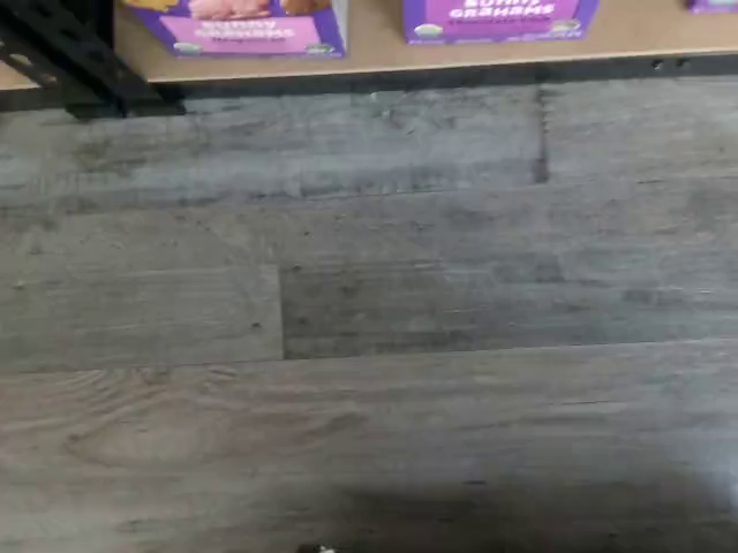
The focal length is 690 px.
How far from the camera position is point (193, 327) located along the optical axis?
2.024 ft

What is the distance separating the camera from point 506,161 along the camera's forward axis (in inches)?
23.97

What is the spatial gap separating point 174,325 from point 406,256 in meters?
0.21

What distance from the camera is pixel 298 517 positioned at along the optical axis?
23.45 inches

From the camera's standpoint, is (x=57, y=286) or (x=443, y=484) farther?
(x=57, y=286)

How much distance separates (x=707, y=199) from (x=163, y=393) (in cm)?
49.8

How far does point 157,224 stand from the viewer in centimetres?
62.7

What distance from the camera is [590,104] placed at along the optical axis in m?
0.61

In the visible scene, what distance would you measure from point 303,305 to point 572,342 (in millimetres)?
233

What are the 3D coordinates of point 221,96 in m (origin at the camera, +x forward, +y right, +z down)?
(0.632, -0.142, -0.175)

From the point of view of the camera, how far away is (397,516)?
1.932ft

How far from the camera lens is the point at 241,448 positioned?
0.60 meters

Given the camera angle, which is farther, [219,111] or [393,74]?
[219,111]

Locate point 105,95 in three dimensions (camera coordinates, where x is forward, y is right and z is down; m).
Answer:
(0.595, -0.232, -0.165)

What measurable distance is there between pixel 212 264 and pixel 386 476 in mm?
240

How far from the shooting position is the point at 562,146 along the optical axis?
0.61 m

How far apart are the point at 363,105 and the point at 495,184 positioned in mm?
138

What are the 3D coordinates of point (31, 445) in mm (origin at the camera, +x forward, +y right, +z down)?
(619, -307, 138)

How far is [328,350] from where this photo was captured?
1.987 feet

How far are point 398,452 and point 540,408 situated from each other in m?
0.13

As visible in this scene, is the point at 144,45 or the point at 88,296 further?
the point at 88,296
